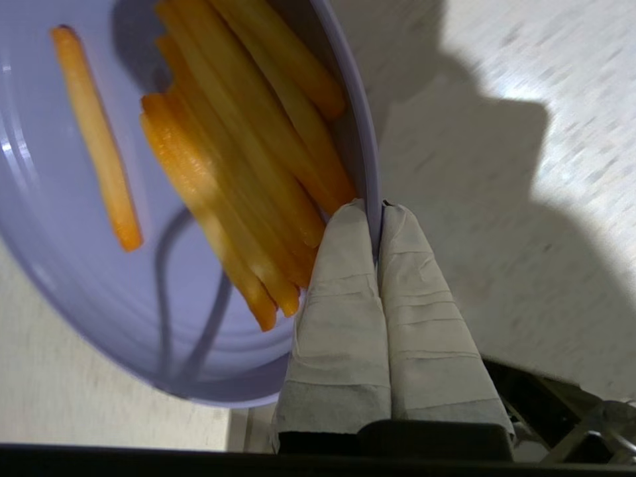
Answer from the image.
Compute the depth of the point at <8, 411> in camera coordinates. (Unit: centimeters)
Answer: 31.6 cm
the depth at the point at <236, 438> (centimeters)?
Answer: 26.8 cm
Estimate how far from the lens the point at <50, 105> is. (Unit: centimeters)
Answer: 19.0 cm
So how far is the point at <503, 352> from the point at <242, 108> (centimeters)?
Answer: 15.3 cm
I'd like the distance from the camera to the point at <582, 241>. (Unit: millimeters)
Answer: 161 mm
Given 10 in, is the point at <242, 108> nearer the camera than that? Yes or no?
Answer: Yes
